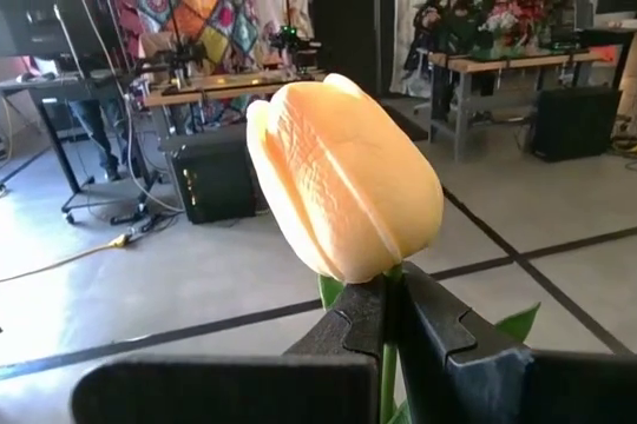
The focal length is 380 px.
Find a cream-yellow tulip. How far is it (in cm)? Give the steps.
Location: (350, 186)
Edges: (296, 83), (391, 266)
Apparent span = sqrt((391 - 296)**2 + (266 - 83)**2) = 206 px
Physical span ~ 5.1 cm
Distance from the camera = focal length * physical span / apparent span = 380 * 5.1 / 206 = 9.4 cm
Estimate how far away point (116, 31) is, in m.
2.58
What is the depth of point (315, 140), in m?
0.09
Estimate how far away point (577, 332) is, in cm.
170.1
